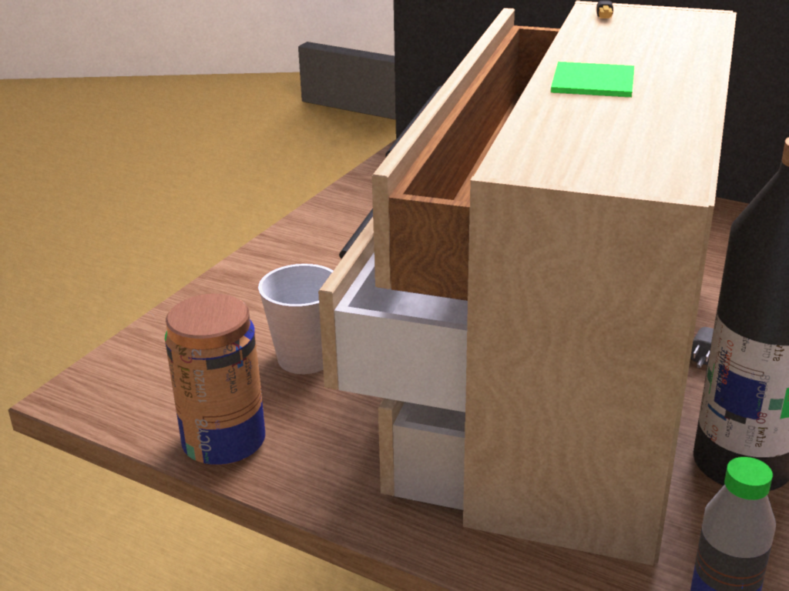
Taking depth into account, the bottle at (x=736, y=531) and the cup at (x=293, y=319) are 0.480 m apart.
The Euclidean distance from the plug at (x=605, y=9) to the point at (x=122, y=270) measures 1.835 m.
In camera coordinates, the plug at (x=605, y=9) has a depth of 1.021 m.
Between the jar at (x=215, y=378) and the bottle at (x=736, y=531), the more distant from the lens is the jar.
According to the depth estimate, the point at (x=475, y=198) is 0.719 m from the camera.
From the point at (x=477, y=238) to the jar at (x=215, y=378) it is 0.291 m.
